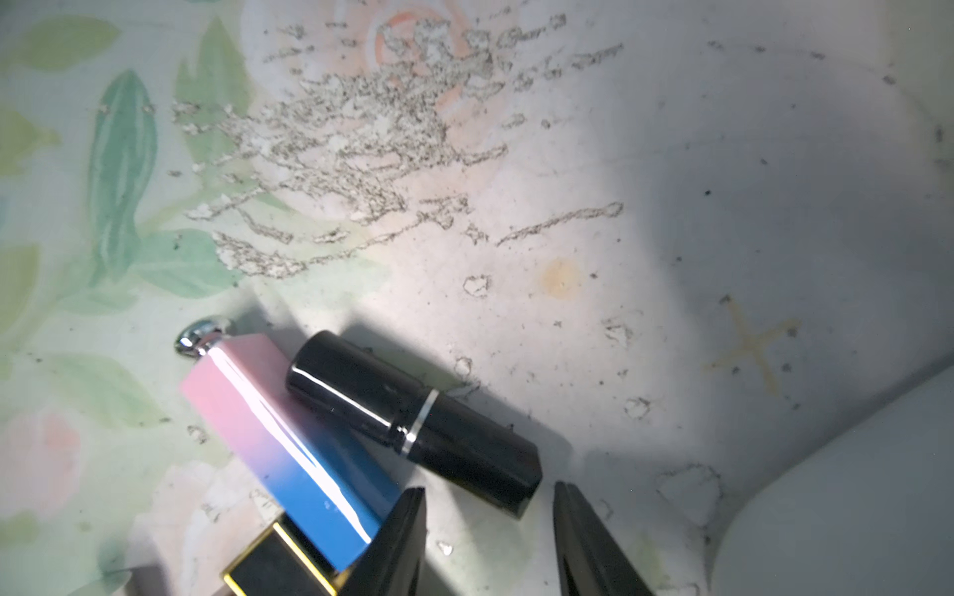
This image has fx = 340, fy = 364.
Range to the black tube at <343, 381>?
3.8 inches or so.
